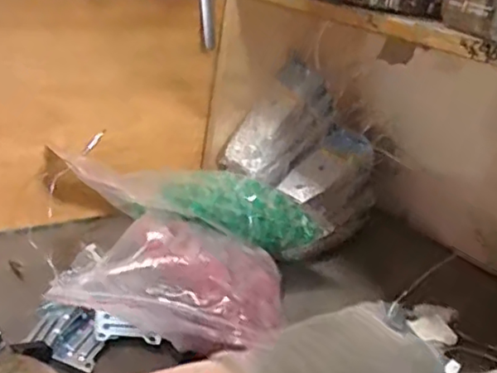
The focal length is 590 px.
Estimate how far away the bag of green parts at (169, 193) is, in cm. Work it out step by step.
Endpoints: (56, 155), (320, 228)
True size ≈ 29.7 cm
Size in pixels = √((320 − 56)² + (228 − 155)²) = 274 px
Depth = focal length × true size / size in pixels = 590 × 29.7 / 274 = 64.0 cm
